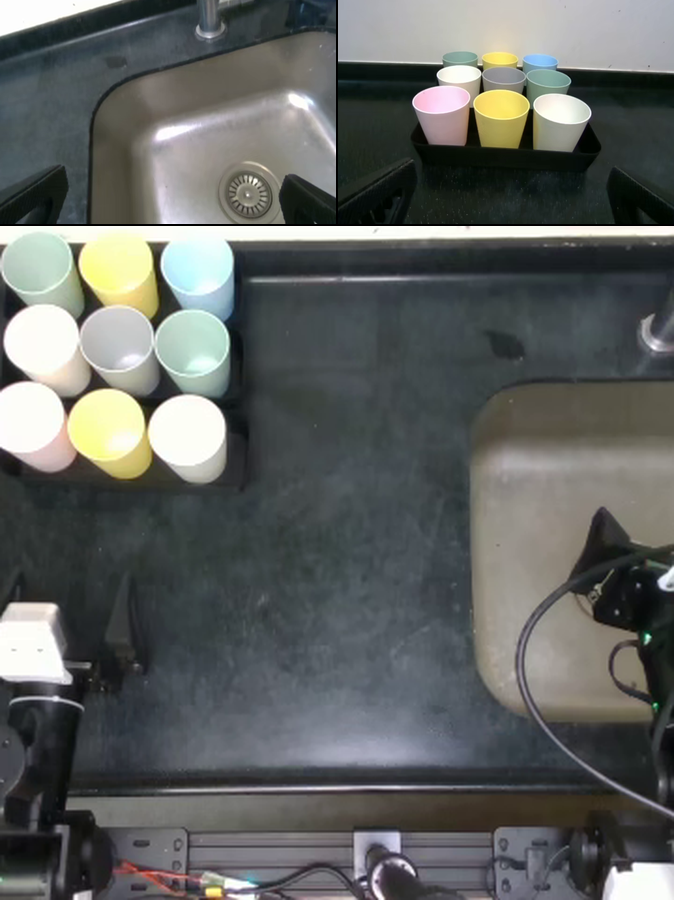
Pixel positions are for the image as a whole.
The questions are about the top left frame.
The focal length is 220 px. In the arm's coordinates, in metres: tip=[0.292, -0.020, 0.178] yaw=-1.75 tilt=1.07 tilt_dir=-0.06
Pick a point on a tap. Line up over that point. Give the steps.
Tap: pixel (210, 11)
Where the gripper would land: (206, 213)
Gap right in the picture ~ 0.026 m
Gap up in the picture ~ 0.289 m
Picture right, in the arm's axes = (cos(yaw), sin(yaw)) = (cos(-1.75), sin(-1.75)) = (-0.178, -0.984)
Picture up, in the arm's axes = (-sin(yaw), cos(yaw)) = (0.984, -0.178)
Move = gap right * picture right + gap up * picture up = 0.026 * (-0.178, -0.984) + 0.289 * (0.984, -0.178) = (0.280, -0.077) m
Goal = tip + move = (0.292, -0.020) + (0.280, -0.077) = (0.572, -0.097) m
Distance to move = sqrt(0.280**2 + (-0.077)**2) = 0.290 m
Lined up to begin with (within 0.02 m)? 0.290 >= 0.02, so no
